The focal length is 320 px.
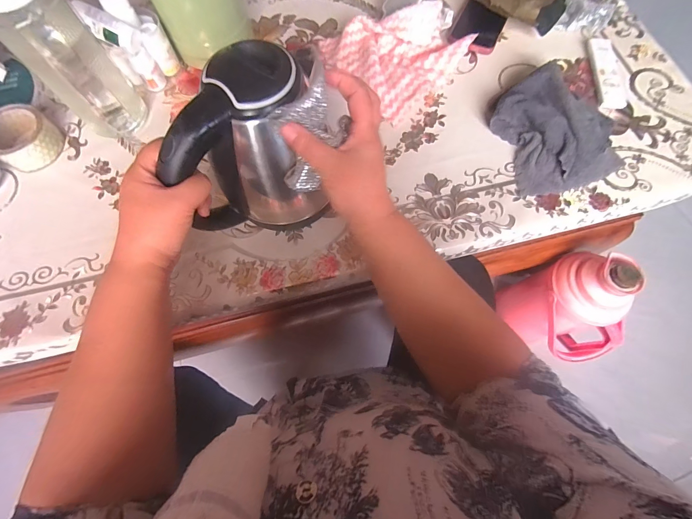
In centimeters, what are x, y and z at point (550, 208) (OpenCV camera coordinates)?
(28.7, -7.1, 44.5)

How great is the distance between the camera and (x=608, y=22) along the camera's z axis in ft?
1.86

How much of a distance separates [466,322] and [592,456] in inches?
4.81

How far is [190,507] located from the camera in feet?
0.60

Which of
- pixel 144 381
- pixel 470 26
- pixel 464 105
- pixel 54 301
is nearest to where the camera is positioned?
pixel 144 381

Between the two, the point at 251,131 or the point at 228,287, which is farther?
the point at 228,287

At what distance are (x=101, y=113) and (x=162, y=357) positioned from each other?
409 millimetres

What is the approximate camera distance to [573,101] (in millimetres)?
457

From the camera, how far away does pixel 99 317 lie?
269mm

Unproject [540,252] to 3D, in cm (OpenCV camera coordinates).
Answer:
(40.3, -1.4, 65.8)

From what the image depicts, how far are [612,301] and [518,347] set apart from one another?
45.2cm

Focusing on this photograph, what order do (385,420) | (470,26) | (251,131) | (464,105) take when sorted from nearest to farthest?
(385,420) → (251,131) → (464,105) → (470,26)

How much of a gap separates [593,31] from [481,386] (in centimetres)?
66.2

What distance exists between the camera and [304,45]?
0.56m

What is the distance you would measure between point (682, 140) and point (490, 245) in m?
0.35

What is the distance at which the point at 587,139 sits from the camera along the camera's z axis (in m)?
0.45

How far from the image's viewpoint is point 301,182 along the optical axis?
324mm

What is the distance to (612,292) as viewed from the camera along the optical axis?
1.910 feet

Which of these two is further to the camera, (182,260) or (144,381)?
(182,260)

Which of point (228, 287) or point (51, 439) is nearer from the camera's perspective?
point (51, 439)

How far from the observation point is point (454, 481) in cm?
19.8

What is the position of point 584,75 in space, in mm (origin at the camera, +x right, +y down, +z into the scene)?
(397, -306, 528)

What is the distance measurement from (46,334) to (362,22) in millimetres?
652
